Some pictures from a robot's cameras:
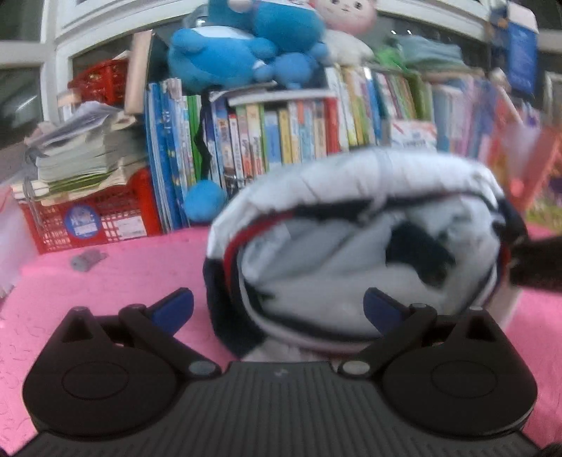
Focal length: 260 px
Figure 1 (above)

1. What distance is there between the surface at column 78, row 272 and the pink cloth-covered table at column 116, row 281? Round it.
11 cm
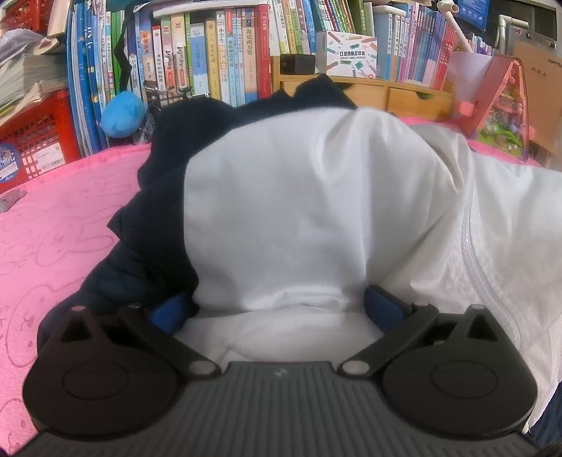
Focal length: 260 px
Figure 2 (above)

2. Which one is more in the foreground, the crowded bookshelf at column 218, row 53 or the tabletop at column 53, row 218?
the tabletop
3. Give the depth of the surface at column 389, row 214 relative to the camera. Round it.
12 cm
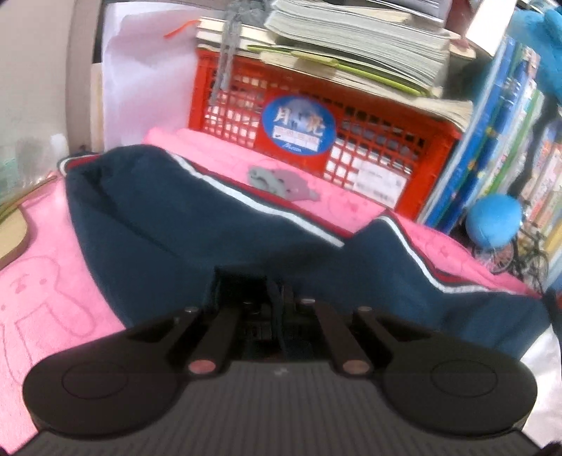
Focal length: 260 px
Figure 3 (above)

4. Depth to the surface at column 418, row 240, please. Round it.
27 cm
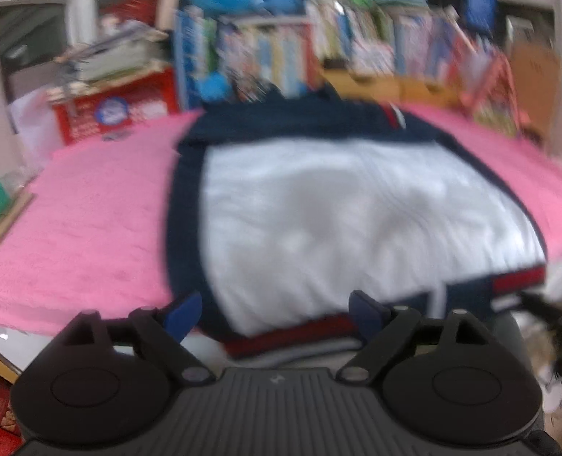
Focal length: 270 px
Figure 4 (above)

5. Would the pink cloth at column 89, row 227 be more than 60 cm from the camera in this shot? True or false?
false
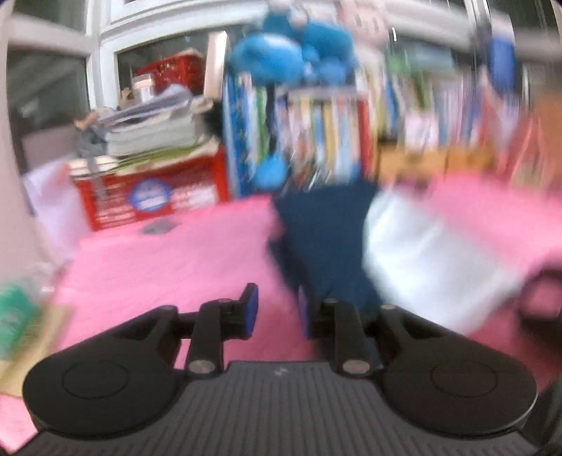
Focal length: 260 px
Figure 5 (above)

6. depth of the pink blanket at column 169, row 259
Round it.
39 cm
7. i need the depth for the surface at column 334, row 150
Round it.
63 cm
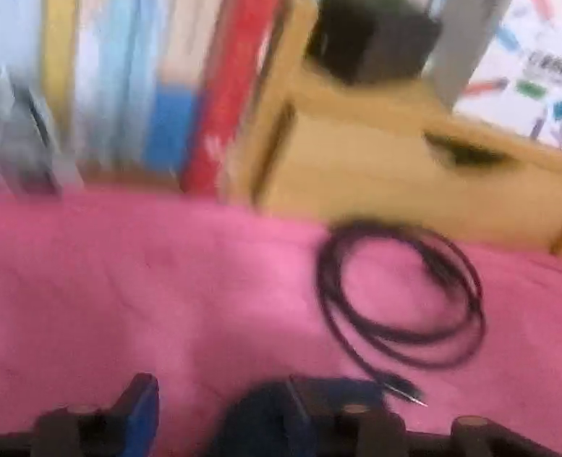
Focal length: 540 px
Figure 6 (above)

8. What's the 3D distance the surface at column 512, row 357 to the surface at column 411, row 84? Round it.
16 cm
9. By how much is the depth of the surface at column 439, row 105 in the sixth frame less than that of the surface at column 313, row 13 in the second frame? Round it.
11 cm
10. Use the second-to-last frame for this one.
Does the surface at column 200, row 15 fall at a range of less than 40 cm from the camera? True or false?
false
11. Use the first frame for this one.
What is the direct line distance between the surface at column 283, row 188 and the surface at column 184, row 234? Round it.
34 cm
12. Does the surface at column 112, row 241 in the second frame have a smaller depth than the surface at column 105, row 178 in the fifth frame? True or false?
true
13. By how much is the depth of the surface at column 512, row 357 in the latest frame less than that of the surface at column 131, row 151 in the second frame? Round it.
11 cm
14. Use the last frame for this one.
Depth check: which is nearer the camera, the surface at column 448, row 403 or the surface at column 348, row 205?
the surface at column 448, row 403
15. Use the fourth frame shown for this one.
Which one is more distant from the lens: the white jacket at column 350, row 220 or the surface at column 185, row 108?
the surface at column 185, row 108
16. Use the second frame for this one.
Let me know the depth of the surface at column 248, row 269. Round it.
12 cm
